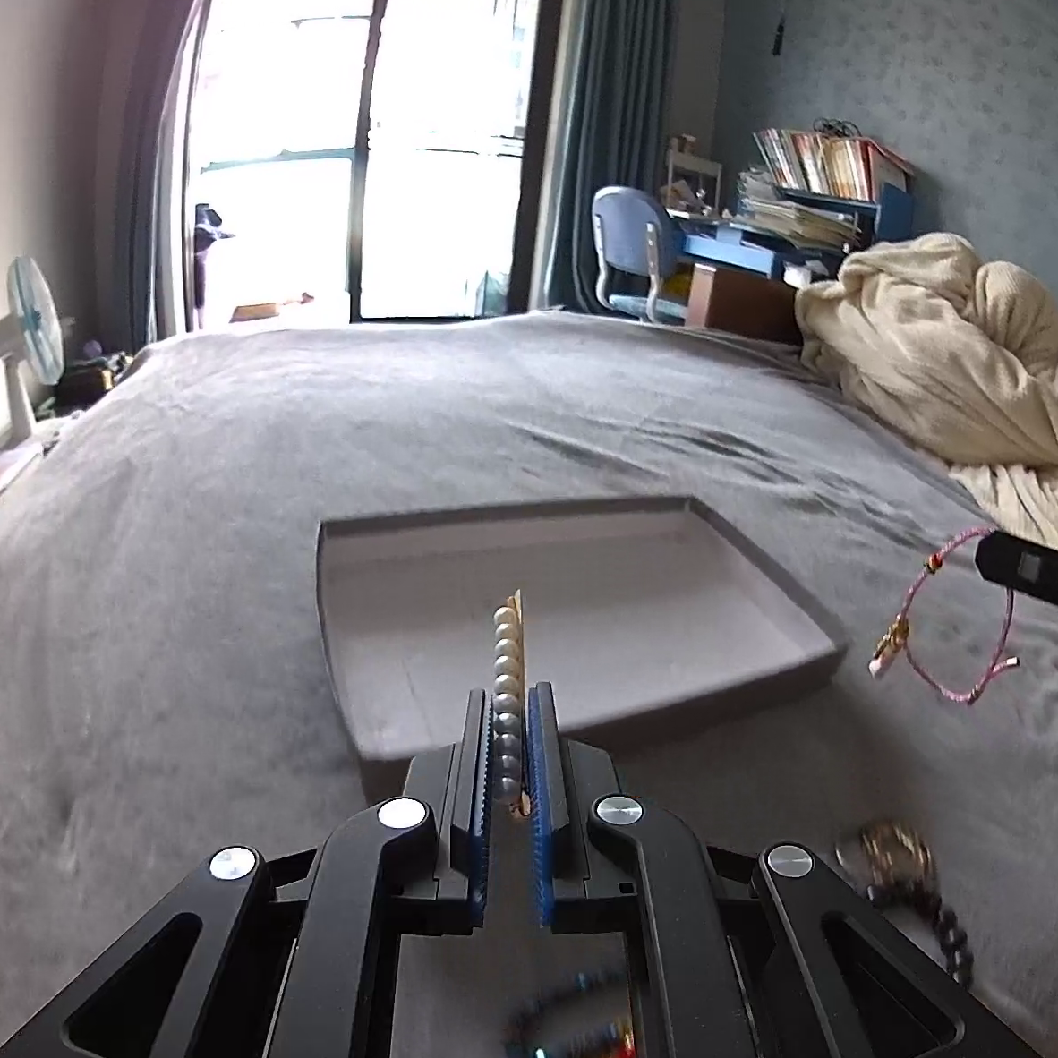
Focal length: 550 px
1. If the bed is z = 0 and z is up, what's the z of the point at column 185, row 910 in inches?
5.6 inches.
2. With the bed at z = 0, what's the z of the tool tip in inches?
4.4 inches.
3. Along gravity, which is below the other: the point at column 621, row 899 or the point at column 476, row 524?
The point at column 476, row 524.
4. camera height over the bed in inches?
8.5 inches.
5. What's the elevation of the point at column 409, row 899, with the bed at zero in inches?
5.4 inches.
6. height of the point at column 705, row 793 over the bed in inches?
0.0 inches.
